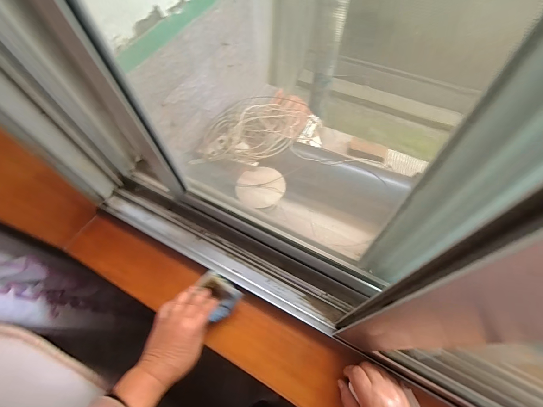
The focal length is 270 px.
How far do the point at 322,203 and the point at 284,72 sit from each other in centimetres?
135.8

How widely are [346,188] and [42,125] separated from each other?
126.8 centimetres

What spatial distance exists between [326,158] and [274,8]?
47.10 inches

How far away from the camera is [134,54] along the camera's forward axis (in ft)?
3.46

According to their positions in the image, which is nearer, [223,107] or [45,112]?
[45,112]

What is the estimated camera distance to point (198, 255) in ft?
1.80

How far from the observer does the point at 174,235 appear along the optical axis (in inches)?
22.81

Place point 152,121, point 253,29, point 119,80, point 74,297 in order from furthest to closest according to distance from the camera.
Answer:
point 253,29, point 152,121, point 74,297, point 119,80

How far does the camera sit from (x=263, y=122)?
1638 mm

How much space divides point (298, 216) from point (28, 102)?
1.25 metres

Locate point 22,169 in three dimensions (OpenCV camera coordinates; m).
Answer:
(-0.419, -0.058, 0.453)

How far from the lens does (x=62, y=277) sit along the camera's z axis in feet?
2.19

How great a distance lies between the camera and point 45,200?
1.643ft

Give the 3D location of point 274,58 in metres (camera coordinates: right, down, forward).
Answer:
(0.028, -1.139, 2.113)

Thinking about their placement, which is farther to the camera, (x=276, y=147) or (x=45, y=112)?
(x=276, y=147)

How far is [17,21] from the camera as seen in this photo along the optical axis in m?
0.38

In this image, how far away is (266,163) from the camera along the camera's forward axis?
4.808 feet

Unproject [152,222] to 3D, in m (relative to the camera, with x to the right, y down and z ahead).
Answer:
(-0.261, 0.041, 0.591)

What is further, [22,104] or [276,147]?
[276,147]

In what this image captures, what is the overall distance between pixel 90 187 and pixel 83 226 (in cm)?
8.7

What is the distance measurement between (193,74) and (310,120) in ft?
2.43

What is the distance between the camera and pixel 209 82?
1511 mm

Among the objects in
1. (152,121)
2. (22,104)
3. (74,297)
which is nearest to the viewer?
(22,104)
